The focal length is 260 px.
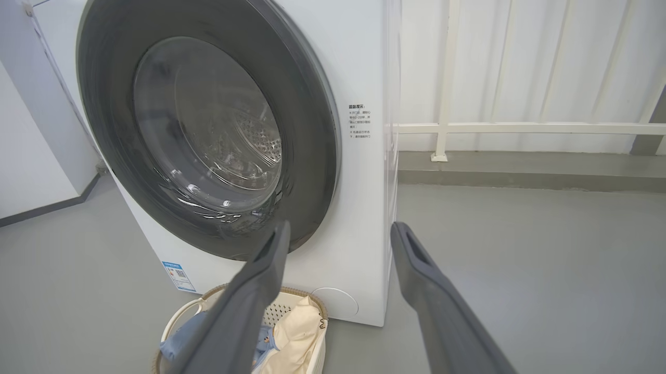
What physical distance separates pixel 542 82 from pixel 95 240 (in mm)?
1855

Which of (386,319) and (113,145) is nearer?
(113,145)

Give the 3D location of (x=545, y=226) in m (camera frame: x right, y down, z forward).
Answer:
(0.687, 0.128, 0.803)

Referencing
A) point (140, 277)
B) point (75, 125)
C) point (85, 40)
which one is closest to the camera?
point (85, 40)

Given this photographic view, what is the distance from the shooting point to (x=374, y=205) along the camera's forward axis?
1.291ft

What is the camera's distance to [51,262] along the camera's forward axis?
90.0 cm

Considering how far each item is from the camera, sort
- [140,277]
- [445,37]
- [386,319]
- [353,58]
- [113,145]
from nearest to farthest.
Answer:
1. [353,58]
2. [113,145]
3. [386,319]
4. [140,277]
5. [445,37]

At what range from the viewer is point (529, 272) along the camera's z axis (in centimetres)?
64.9

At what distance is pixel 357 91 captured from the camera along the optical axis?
32.1 centimetres

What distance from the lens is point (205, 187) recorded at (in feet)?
1.698

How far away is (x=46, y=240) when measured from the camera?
3.408 ft

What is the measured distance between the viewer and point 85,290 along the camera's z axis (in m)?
0.754

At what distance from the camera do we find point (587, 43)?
83.9 centimetres

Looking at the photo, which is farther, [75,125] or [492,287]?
[75,125]

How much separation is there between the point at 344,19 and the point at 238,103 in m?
0.219

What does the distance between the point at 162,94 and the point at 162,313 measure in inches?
21.95

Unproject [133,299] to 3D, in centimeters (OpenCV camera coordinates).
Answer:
(-56.4, 32.2, 70.3)

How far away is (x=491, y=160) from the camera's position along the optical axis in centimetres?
108.1

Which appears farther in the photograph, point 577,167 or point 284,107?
point 577,167

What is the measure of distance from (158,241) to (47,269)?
2.263ft

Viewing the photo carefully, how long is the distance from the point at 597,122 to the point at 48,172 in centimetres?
247.6

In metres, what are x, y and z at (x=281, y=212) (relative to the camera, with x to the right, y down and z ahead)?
(-0.083, 0.043, 0.419)

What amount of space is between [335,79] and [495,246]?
28.12 inches
